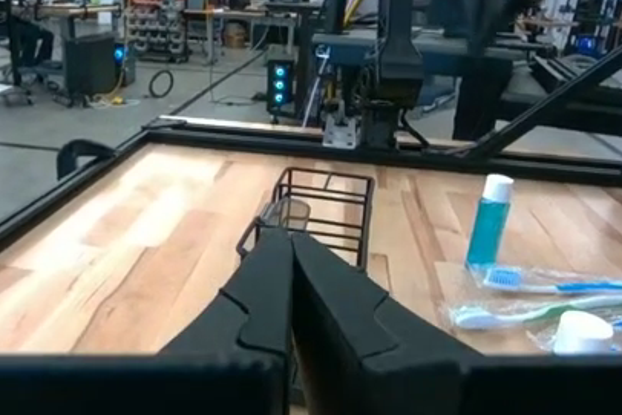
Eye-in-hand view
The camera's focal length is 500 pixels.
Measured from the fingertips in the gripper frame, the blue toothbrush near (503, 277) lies 239mm right, 209mm down and 314mm forward.
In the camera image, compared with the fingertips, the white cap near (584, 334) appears lower.
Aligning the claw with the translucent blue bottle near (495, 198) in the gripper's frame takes 221mm right and 128mm down.
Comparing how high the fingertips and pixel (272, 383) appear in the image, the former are higher.
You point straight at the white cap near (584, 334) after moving 170mm right and 117mm down.
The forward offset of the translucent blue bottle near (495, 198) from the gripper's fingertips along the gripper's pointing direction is 322mm.
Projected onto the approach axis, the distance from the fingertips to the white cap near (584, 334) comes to 118mm.
